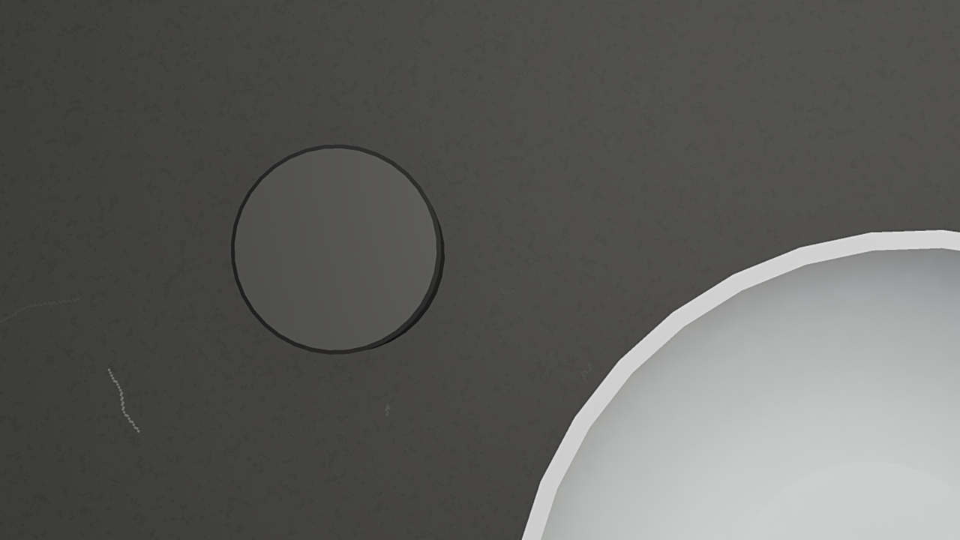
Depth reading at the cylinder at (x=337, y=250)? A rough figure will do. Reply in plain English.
324 mm from the camera.
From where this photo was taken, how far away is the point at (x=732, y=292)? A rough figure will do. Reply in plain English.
The depth is 304 mm.
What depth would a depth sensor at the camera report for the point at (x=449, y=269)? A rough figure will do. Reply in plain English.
Looks like 351 mm.
